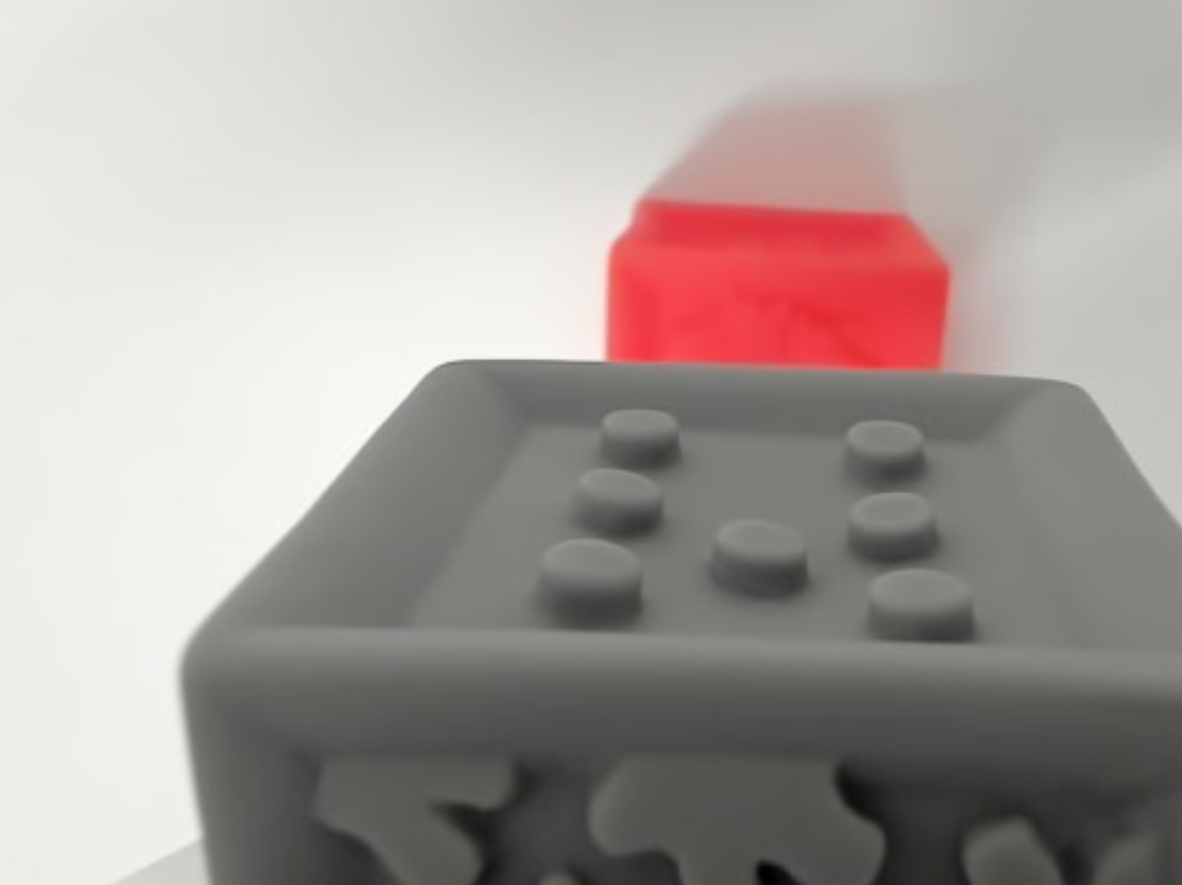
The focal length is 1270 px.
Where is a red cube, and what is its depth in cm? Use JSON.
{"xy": [712, 280], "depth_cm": 20.2}
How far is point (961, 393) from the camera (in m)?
0.106
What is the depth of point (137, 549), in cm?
27.2
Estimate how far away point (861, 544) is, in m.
0.083
